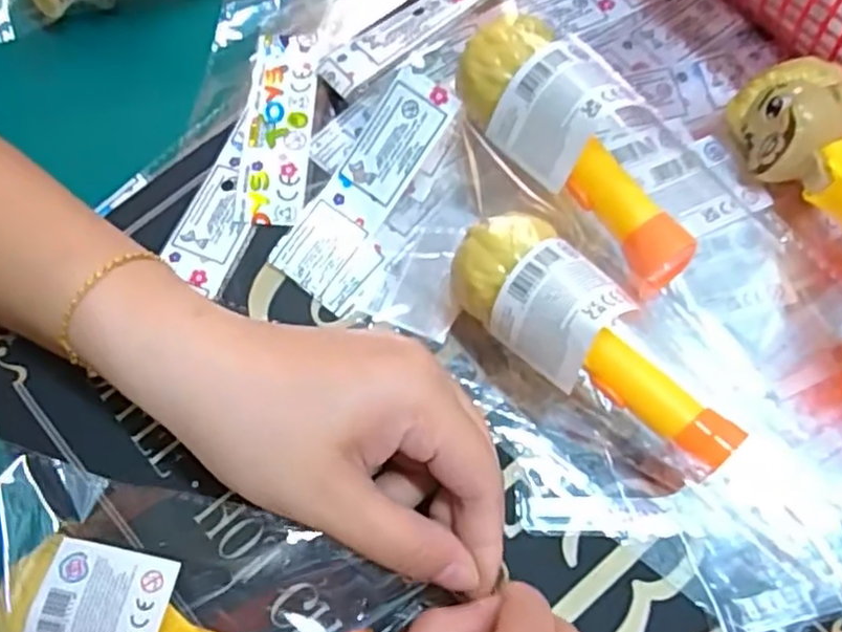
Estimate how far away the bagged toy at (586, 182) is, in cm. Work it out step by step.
Edge pixels: (478, 28), (660, 291)
Actual span ~ 12.1 cm
Apparent span = sqrt((660 - 478)**2 + (291 - 28)**2) = 320 px
Focal length ~ 720 px
Distance = focal length * actual span / apparent span = 720 * 12.1 / 320 = 27.2 cm
